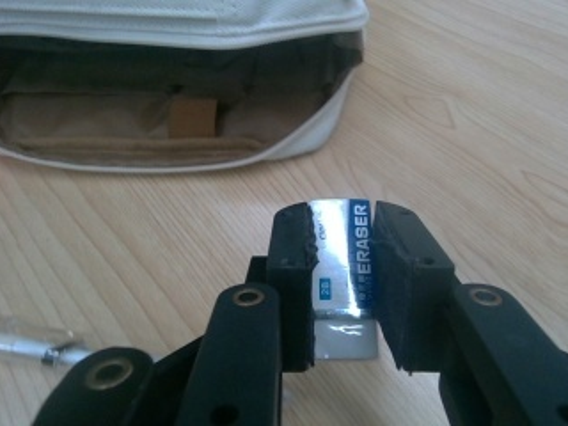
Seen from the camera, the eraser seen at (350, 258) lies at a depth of 94 mm.
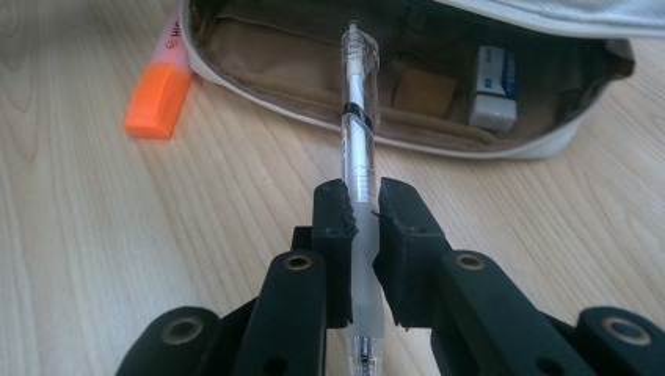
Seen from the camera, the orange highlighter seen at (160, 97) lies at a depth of 182 mm.
